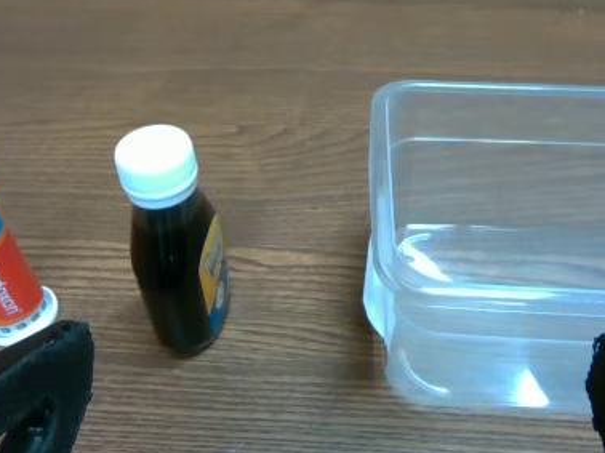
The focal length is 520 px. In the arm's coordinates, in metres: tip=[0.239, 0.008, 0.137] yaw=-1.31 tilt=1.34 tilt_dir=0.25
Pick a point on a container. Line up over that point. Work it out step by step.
Container: at (588, 212)
Going straight down, the gripper lands: below the picture
Error right in the picture ≈ 0.154 m
Error up in the picture ≈ 0.172 m
Picture right, in the arm's axes = (cos(yaw), sin(yaw)) = (cos(-1.31), sin(-1.31)) = (0.258, -0.966)
Picture up, in the arm's axes = (-sin(yaw), cos(yaw)) = (0.966, 0.258)
Move = error right × picture right + error up × picture up = 0.154 × (0.258, -0.966) + 0.172 × (0.966, 0.258) = (0.206, -0.104) m
New position = tip + move = (0.239, 0.008) + (0.206, -0.104) = (0.445, -0.096) m
Length of the move = √(0.206² + (-0.104)²) = 0.231 m
Lined up to begin with (within 0.02 m)? 0.231 ≥ 0.02, so no
